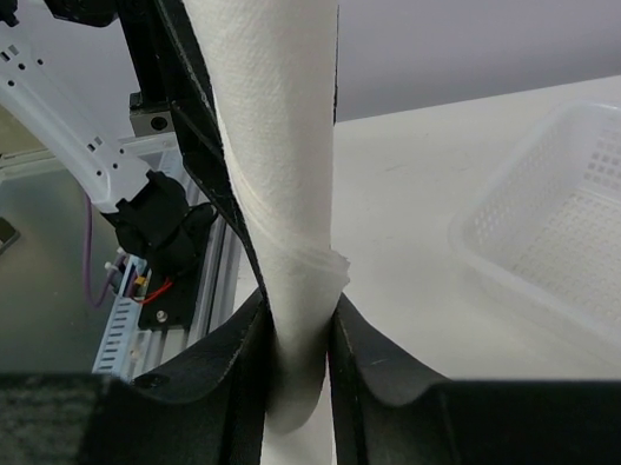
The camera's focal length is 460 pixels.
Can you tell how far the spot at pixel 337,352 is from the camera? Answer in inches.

3.6 inches

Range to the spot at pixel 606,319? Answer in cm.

44.7 centimetres

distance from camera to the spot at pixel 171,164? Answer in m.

0.769 metres

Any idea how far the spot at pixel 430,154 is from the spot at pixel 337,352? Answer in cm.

59.7 centimetres

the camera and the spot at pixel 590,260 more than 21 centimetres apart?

yes

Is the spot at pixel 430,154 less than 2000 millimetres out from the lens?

yes

